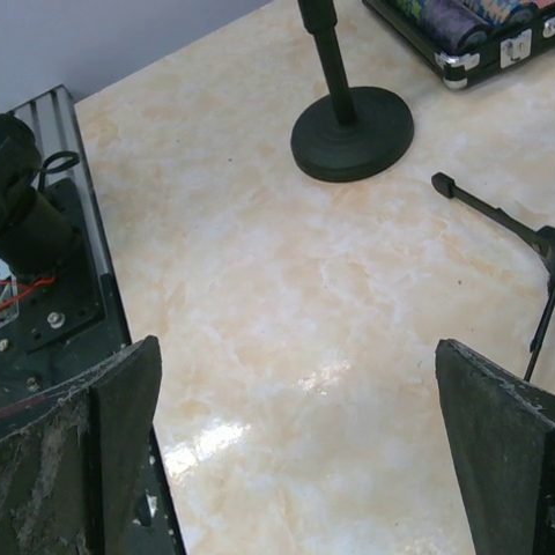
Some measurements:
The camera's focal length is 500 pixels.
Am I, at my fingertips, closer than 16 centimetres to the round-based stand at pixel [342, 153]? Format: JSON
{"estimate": false}
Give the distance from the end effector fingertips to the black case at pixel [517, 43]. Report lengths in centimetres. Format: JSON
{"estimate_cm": 38.9}
